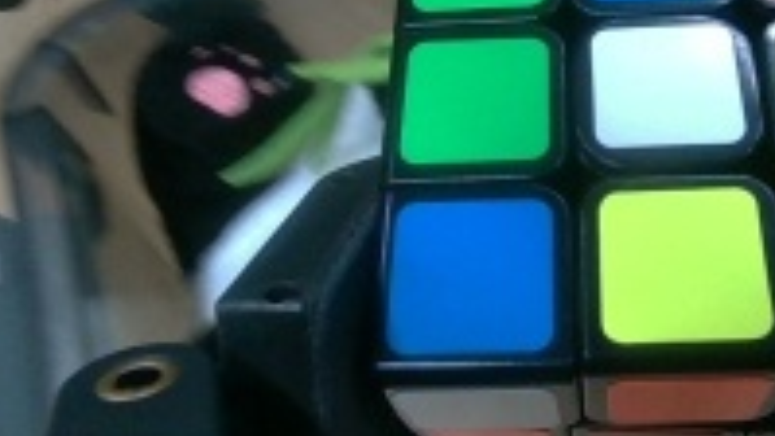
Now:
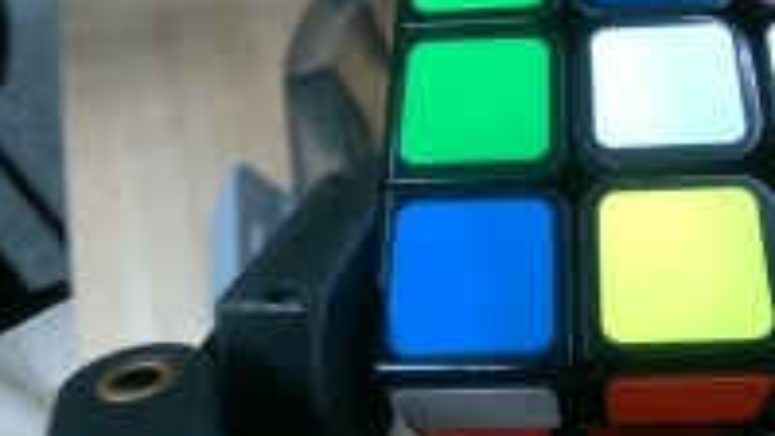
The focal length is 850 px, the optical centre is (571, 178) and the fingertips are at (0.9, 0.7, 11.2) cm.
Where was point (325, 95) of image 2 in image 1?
[40, 128]
